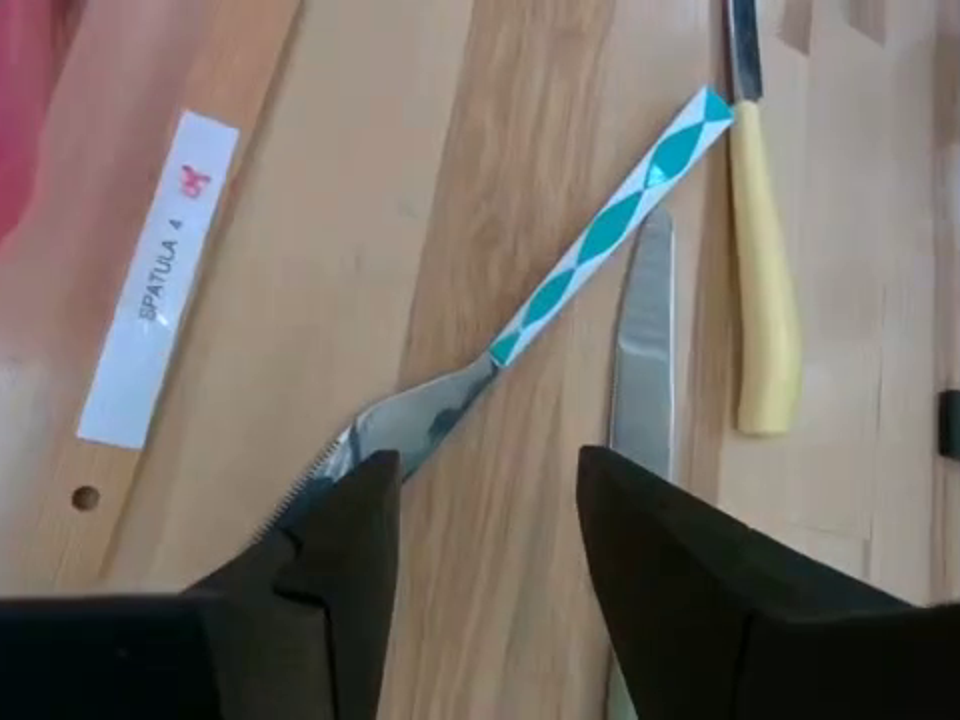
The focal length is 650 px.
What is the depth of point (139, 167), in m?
0.143
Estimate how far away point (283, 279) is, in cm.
15.3
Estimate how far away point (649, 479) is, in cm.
9.1
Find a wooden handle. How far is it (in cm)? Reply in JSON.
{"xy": [165, 281], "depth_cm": 14.2}
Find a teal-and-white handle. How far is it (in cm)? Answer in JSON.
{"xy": [615, 211], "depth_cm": 18.7}
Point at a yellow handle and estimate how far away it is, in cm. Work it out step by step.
Position in the image: (763, 281)
Opposite edges: (764, 150), (769, 434)
Size in pixels = sqrt((769 - 764)**2 + (434 - 150)**2) = 284 px
Real size ~ 9.6 cm
Distance = focal length * real size / size in pixels = 650 * 9.6 / 284 = 22.0 cm
